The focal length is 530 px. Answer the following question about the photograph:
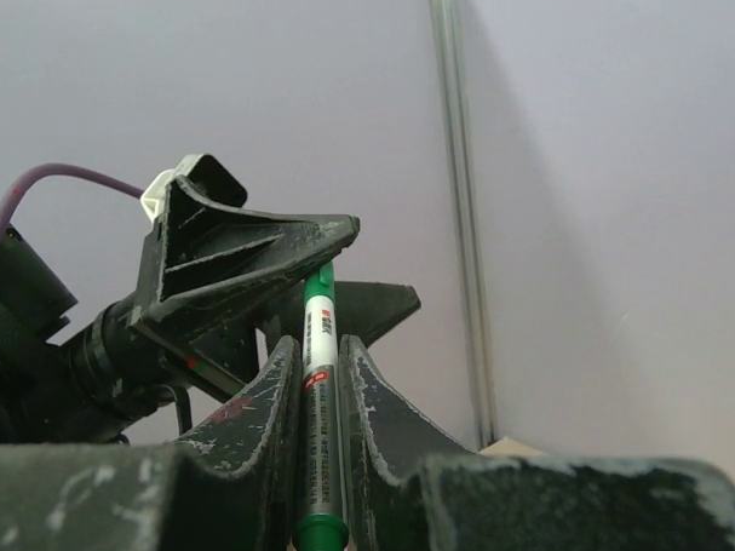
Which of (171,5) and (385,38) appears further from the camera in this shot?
(385,38)

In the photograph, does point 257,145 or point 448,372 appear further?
point 448,372

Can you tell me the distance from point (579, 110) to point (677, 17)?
0.151 m

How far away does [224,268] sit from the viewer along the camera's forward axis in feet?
0.689

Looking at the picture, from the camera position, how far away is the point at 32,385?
244mm

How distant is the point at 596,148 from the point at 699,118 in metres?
0.128

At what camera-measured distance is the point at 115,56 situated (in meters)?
0.595

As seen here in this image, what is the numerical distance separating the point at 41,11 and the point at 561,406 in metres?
0.889

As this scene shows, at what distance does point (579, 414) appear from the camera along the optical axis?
832 mm

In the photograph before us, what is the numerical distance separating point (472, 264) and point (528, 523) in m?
0.919

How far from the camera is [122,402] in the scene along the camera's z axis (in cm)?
24.9

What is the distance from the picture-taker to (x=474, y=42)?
0.854m

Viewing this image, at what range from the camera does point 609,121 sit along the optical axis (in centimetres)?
70.5

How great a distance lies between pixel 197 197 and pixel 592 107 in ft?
2.112

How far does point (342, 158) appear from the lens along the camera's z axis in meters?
0.786

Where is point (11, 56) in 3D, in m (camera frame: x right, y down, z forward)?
(-0.382, -0.235, 0.535)

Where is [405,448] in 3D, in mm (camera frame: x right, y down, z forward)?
(5, 26, 78)

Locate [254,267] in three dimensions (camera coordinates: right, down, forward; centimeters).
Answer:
(-4.5, -0.3, 20.5)

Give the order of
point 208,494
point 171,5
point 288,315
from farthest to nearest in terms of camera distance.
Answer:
point 171,5, point 288,315, point 208,494

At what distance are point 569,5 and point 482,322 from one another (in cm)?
51.1

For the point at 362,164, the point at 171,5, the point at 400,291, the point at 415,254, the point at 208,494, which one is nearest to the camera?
the point at 208,494

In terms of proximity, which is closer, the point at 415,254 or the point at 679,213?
the point at 679,213

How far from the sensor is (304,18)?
73.7 centimetres
